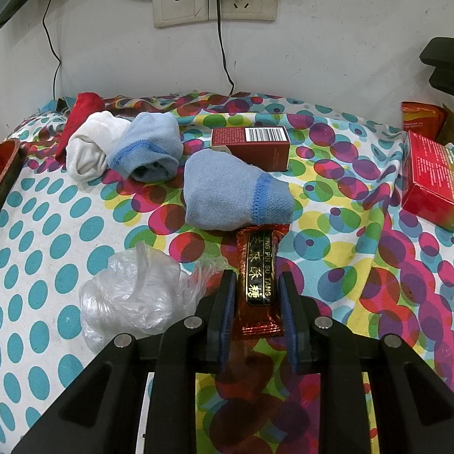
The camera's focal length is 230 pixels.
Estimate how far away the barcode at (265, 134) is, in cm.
18.4
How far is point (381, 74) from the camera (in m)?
0.225
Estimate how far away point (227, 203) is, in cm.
12.0
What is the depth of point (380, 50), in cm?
20.1
